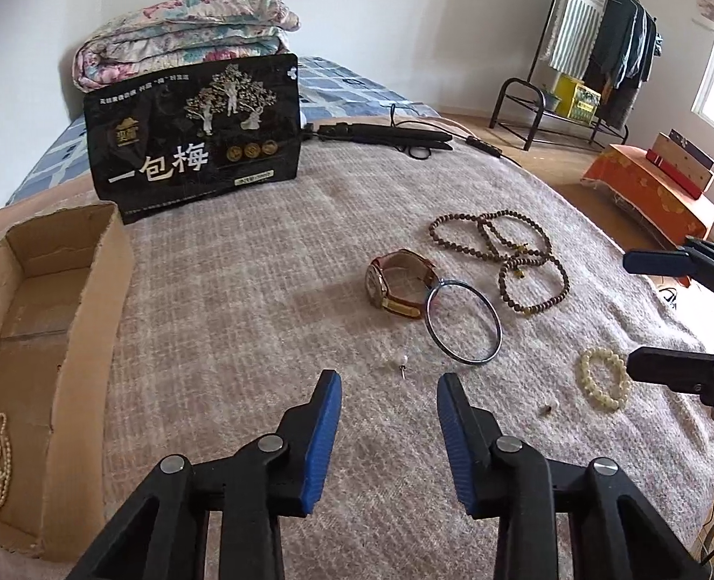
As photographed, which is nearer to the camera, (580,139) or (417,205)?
(417,205)

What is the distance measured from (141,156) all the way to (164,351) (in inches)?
7.94

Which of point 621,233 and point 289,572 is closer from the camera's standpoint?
point 289,572

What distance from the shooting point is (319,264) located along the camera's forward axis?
0.900 feet

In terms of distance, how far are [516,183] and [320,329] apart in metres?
0.384

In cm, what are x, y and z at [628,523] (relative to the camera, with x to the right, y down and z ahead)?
(5.6, 5.0, 3.9)

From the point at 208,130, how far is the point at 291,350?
24.4 cm

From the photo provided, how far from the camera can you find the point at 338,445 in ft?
0.571

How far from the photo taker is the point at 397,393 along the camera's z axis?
201mm

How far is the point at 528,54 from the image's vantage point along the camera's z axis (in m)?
1.611

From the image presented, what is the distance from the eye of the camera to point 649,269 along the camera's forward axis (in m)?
0.162

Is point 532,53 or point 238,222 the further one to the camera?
point 532,53

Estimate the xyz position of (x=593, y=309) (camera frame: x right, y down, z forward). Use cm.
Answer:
(23.9, 1.9, 27.7)

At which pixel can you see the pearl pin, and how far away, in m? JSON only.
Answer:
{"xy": [402, 364], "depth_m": 0.217}

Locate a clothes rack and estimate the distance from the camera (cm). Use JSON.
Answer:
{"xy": [595, 48], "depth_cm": 126.8}

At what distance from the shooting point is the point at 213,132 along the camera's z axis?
29.4cm

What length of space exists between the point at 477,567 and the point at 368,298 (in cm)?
20.2

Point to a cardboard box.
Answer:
(35, 334)

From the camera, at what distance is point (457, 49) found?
1.504 metres

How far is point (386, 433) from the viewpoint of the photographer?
0.181 metres
